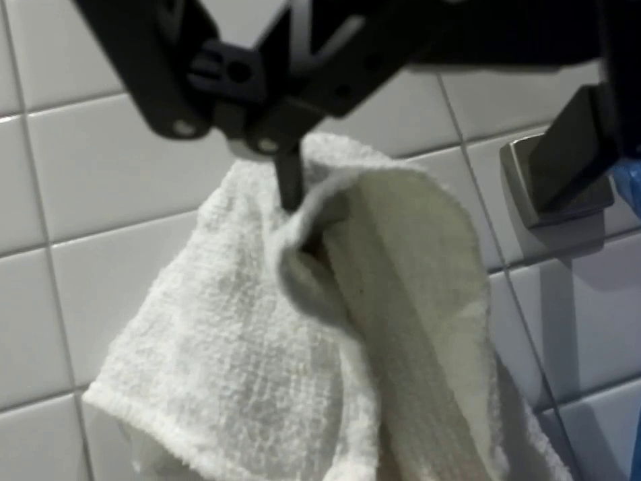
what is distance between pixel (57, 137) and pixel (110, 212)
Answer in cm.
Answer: Around 3 centimeters.
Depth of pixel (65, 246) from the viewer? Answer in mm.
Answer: Around 166 millimeters.
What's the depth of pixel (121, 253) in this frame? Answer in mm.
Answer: Around 166 millimeters.
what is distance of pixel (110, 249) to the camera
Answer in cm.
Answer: Around 17 centimeters.
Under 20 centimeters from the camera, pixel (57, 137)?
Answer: Yes.
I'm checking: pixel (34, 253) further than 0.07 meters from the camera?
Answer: Yes.
